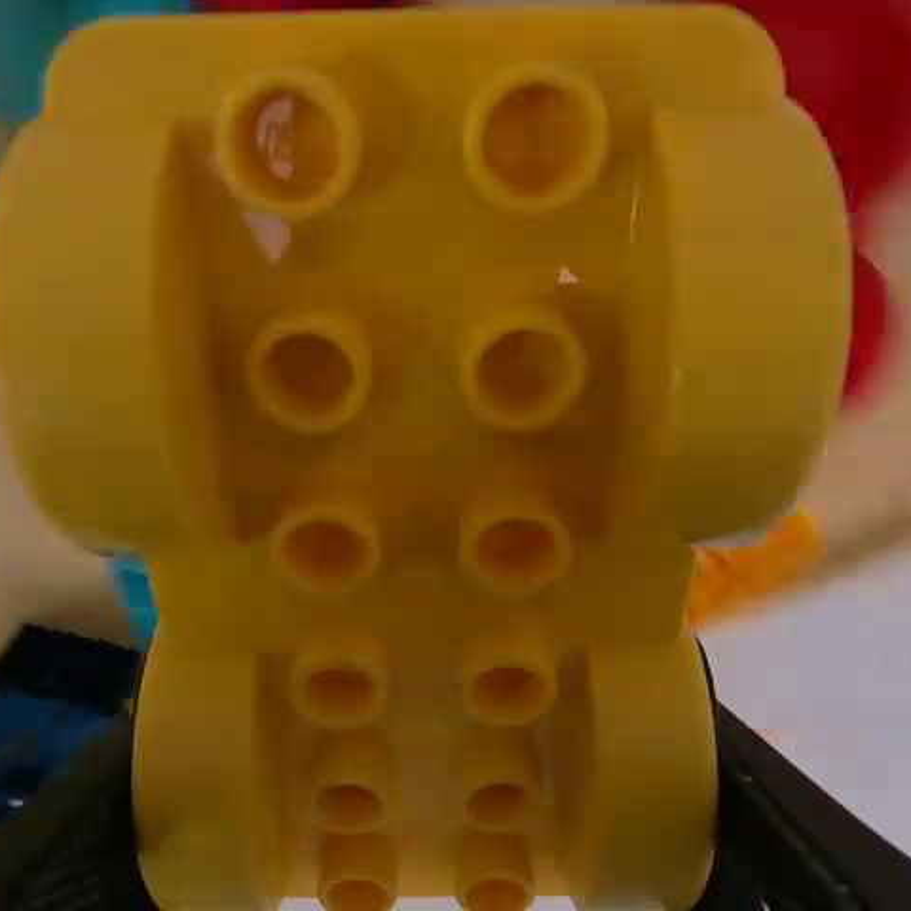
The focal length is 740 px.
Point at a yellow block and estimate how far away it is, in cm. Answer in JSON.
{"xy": [412, 469], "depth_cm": 6.6}
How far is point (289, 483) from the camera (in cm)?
6.6
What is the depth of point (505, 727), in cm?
7.8
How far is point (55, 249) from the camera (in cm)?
5.2
